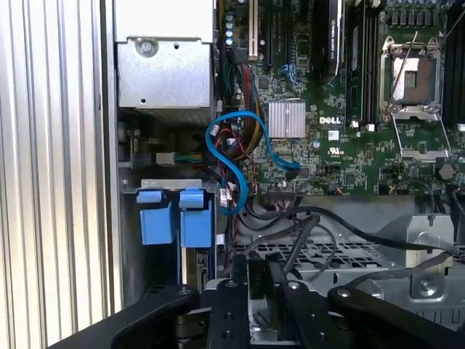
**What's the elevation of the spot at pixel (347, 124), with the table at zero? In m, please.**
0.018 m

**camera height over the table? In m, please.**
0.367 m

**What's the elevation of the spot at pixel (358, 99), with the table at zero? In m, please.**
0.040 m

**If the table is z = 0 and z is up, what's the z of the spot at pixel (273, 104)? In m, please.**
0.024 m

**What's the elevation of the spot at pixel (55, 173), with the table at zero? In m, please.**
0.000 m

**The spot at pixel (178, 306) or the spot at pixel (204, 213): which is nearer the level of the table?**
The spot at pixel (204, 213)

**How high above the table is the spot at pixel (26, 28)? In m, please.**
0.000 m

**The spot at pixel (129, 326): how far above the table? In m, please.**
0.285 m

